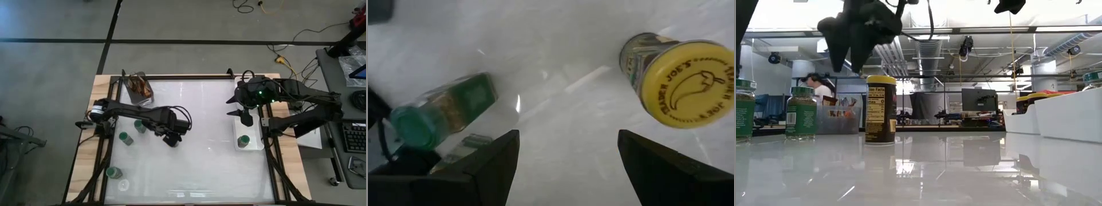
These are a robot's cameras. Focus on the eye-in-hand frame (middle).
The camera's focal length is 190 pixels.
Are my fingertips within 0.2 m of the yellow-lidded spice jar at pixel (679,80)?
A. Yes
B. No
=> A.
